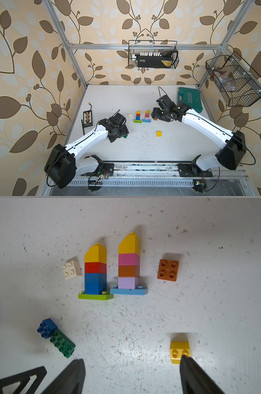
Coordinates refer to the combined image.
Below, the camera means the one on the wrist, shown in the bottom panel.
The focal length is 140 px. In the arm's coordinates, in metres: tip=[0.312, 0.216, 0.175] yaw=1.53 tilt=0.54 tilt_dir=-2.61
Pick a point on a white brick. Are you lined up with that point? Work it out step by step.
White brick: at (71, 270)
Going straight down, the gripper lands at: (158, 317)
Offset right in the picture ≈ -0.180 m
Offset up in the picture ≈ 0.087 m
Picture right, in the arm's axes = (cos(yaw), sin(yaw)) = (cos(1.53), sin(1.53)) = (0.041, 0.999)
Picture up, in the arm's axes = (-sin(yaw), cos(yaw)) = (-0.999, 0.041)
Move = offset right × picture right + offset up × picture up = -0.180 × (0.041, 0.999) + 0.087 × (-0.999, 0.041) = (-0.094, -0.176) m
New position = tip + move = (0.312, 0.216) + (-0.094, -0.176) = (0.218, 0.040) m
Length of the move = √((-0.094)² + (-0.176)²) = 0.200 m
Lined up (within 0.02 m)? 0.200 ≥ 0.02, so no
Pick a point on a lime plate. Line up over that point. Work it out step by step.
Lime plate: at (96, 297)
Going straight down, the gripper lands at: (158, 317)
Offset right in the picture ≈ -0.113 m
Offset up in the picture ≈ 0.034 m
Picture right, in the arm's axes = (cos(yaw), sin(yaw)) = (cos(1.53), sin(1.53)) = (0.041, 0.999)
Picture up, in the arm's axes = (-sin(yaw), cos(yaw)) = (-0.999, 0.041)
Move = offset right × picture right + offset up × picture up = -0.113 × (0.041, 0.999) + 0.034 × (-0.999, 0.041) = (-0.039, -0.111) m
New position = tip + move = (0.312, 0.216) + (-0.039, -0.111) = (0.273, 0.105) m
Length of the move = √((-0.039)² + (-0.111)²) = 0.118 m
Already lined up (within 0.02 m)? 0.118 ≥ 0.02, so no
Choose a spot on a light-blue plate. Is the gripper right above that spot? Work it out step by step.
Light-blue plate: at (129, 292)
Going straight down, the gripper lands at: (158, 317)
Offset right in the picture ≈ -0.046 m
Offset up in the picture ≈ 0.045 m
Picture right, in the arm's axes = (cos(yaw), sin(yaw)) = (cos(1.53), sin(1.53)) = (0.041, 0.999)
Picture up, in the arm's axes = (-sin(yaw), cos(yaw)) = (-0.999, 0.041)
Move = offset right × picture right + offset up × picture up = -0.046 × (0.041, 0.999) + 0.045 × (-0.999, 0.041) = (-0.047, -0.044) m
New position = tip + move = (0.312, 0.216) + (-0.047, -0.044) = (0.265, 0.172) m
Length of the move = √((-0.047)² + (-0.044)²) = 0.064 m
Lined up (within 0.02 m)? 0.064 ≥ 0.02, so no
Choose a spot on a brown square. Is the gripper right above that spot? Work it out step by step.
Brown square: at (168, 270)
Going straight down, the gripper lands at: (158, 317)
Offset right in the picture ≈ 0.018 m
Offset up in the picture ≈ 0.081 m
Picture right, in the arm's axes = (cos(yaw), sin(yaw)) = (cos(1.53), sin(1.53)) = (0.041, 0.999)
Picture up, in the arm's axes = (-sin(yaw), cos(yaw)) = (-0.999, 0.041)
Move = offset right × picture right + offset up × picture up = 0.018 × (0.041, 0.999) + 0.081 × (-0.999, 0.041) = (-0.080, 0.021) m
New position = tip + move = (0.312, 0.216) + (-0.080, 0.021) = (0.232, 0.237) m
Length of the move = √((-0.080)² + 0.021²) = 0.083 m
Lined up (within 0.02 m)? 0.083 ≥ 0.02, so no
